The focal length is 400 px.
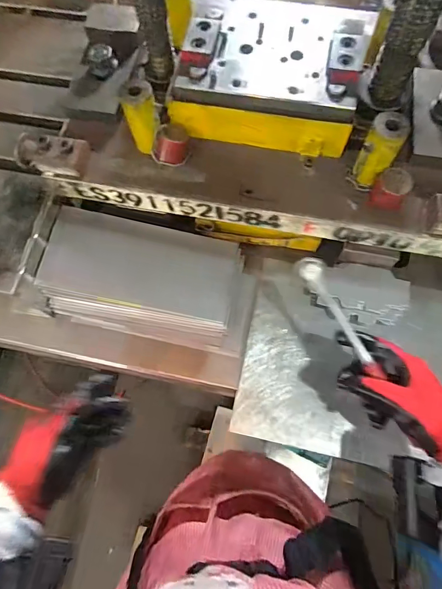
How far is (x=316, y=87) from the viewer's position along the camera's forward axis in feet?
1.514

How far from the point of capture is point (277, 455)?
1290 millimetres

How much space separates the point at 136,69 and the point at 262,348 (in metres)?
0.459

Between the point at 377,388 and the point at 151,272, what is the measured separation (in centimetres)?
35.6

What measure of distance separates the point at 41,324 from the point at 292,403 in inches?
21.03

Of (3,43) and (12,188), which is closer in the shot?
(12,188)

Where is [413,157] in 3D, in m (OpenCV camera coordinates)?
(0.262, -0.186, 0.527)

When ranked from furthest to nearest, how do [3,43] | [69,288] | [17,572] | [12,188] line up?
[3,43], [69,288], [12,188], [17,572]

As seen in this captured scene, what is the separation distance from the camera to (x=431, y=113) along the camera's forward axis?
0.526m

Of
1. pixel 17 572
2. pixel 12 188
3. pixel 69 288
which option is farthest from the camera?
pixel 69 288

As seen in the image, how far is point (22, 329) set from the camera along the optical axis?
2.650 feet

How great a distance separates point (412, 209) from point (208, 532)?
449 mm

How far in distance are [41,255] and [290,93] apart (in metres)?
0.385

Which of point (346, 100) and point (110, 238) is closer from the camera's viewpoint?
point (346, 100)

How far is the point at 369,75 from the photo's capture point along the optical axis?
508 mm

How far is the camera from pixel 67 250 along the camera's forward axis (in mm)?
572

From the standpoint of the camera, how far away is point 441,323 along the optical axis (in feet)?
1.938

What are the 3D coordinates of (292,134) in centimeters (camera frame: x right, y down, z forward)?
(9.6, -21.3, 51.5)

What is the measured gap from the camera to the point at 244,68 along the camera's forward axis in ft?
1.568

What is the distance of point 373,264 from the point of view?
56.7 cm

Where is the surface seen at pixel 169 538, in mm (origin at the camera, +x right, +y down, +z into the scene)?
(-59, 283, 494)

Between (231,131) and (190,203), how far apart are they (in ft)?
0.377

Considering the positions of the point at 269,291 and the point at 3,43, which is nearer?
the point at 269,291
